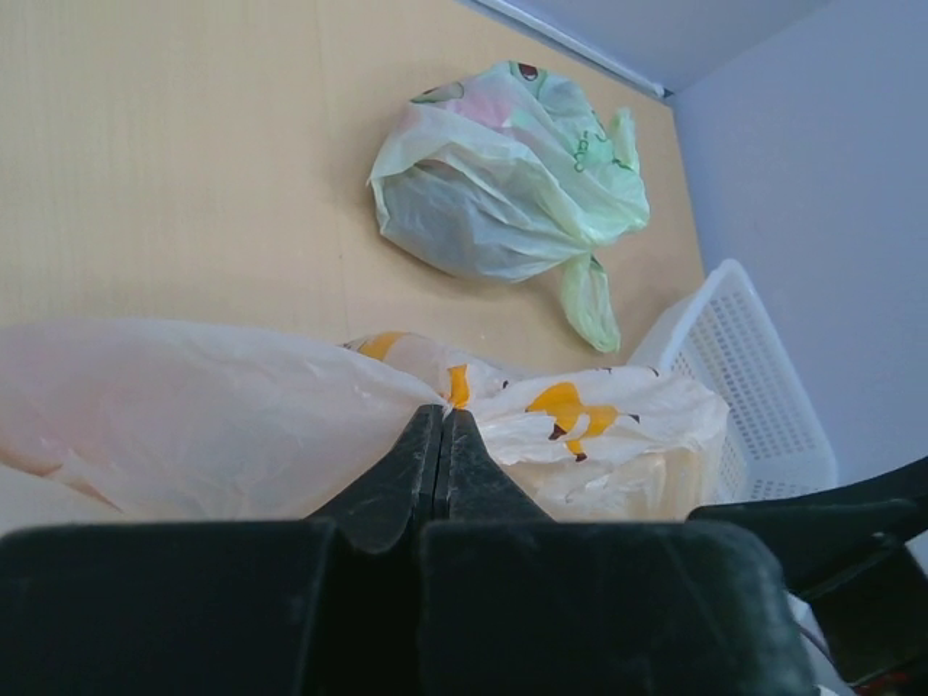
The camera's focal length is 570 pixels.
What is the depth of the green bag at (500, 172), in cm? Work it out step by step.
Physical size ~ 20.0 cm
Edge pixels: (403, 123), (621, 234)
Size in pixels = sqrt((621 - 403)**2 + (234 - 123)**2) = 245 px
Distance = focal length * physical size / size in pixels = 570 * 20.0 / 245 = 46.5 cm
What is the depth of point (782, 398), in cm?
72.7
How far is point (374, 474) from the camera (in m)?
0.097
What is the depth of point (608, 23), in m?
0.719
